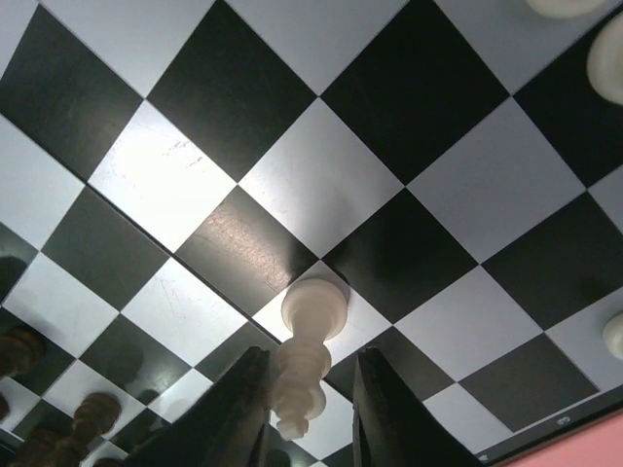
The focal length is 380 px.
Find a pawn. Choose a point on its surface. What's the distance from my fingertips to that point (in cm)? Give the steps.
Where the fingertips would meet: pixel (316, 367), depth ~ 9.5 cm
Pawn: pixel (22, 347), depth ~ 13.3 cm
Ahead = object depth - fingertip depth = 13.3 - 9.5 = 3.8 cm
Right of the fingertips ~ -10.3 cm
Down from the fingertips ~ 0.7 cm
Straight-line distance = sqrt(ahead**2 + right**2 + down**2) = sqrt(3.8**2 + (-10.3)**2 + 0.7**2) = 11.0 cm
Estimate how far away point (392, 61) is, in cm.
8.7
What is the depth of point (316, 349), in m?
0.096
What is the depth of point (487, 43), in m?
0.083
